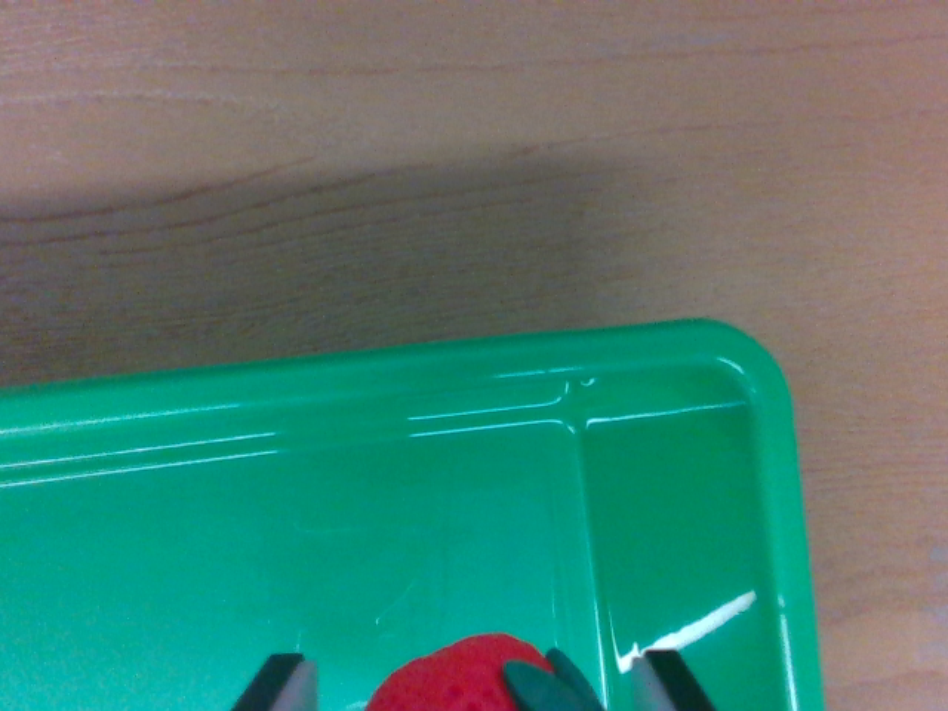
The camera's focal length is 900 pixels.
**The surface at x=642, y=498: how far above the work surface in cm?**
about 5.6 cm

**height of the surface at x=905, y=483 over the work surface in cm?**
about 0.0 cm

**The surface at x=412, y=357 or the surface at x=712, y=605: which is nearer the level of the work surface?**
the surface at x=712, y=605

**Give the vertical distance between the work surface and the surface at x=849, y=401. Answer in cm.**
about 0.0 cm

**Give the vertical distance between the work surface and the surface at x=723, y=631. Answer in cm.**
about 10.1 cm

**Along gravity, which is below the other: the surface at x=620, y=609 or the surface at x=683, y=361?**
the surface at x=620, y=609

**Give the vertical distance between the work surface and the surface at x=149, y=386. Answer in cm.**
about 12.9 cm

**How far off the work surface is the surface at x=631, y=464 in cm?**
about 5.0 cm

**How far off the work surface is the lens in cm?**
about 35.6 cm

